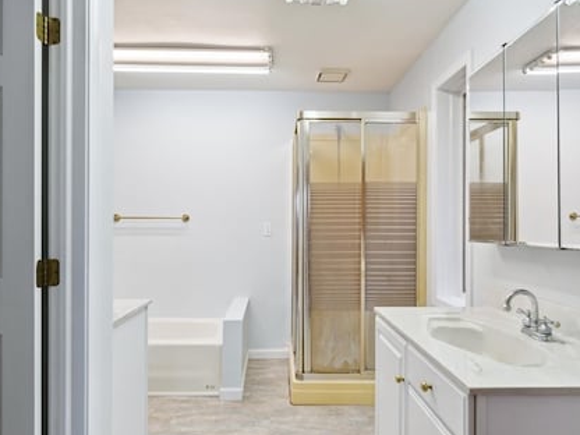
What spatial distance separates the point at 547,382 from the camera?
44.0 inches

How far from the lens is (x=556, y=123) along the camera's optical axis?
5.40 ft

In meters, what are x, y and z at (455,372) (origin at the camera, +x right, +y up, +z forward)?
(0.44, -0.41, 1.20)

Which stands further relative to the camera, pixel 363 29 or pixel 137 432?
pixel 363 29

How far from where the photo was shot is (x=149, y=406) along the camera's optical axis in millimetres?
3143

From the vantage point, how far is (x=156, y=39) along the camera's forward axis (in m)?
3.26

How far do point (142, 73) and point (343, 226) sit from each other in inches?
83.5

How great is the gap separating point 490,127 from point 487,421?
1429mm

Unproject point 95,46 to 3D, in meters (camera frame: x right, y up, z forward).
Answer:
(-0.66, 0.58, 1.58)

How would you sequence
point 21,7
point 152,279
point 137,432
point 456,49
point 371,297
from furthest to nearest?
point 152,279 > point 371,297 > point 456,49 > point 137,432 > point 21,7

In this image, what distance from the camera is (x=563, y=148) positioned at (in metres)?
1.61

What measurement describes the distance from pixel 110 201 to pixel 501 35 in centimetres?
194

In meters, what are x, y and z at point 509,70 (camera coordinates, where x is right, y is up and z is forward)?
(0.92, 0.62, 1.95)

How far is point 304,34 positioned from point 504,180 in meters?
1.73

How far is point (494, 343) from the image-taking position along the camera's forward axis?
1.81 metres

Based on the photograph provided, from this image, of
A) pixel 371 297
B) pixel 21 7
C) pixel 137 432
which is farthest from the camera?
pixel 371 297

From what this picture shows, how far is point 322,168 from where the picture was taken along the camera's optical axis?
3.33 meters

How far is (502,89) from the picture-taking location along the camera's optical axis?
2002 mm

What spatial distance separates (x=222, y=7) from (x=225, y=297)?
255 centimetres

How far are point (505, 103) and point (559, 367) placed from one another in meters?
1.15

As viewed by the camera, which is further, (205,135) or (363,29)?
(205,135)

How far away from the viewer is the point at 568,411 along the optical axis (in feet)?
3.61

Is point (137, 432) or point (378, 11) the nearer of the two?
point (137, 432)
